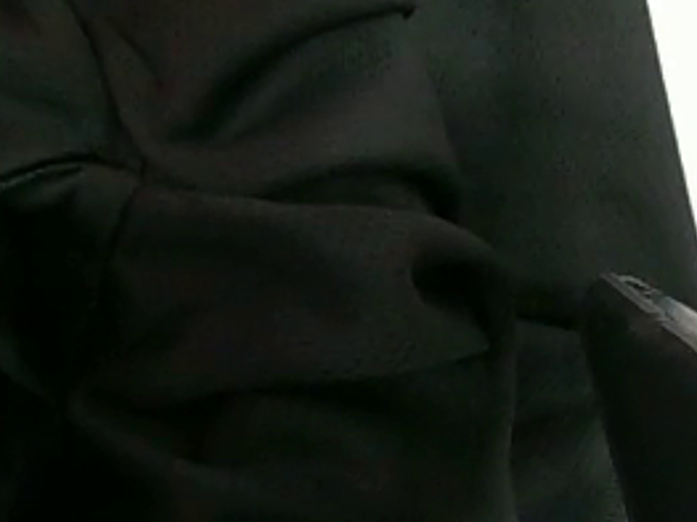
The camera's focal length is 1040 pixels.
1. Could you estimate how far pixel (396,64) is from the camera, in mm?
138 millimetres
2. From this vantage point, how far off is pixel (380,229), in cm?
13.3 centimetres
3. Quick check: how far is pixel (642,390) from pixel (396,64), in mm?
52 millimetres
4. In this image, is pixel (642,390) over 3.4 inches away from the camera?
yep
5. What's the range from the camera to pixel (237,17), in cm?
13.3 centimetres
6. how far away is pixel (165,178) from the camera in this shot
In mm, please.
133 millimetres
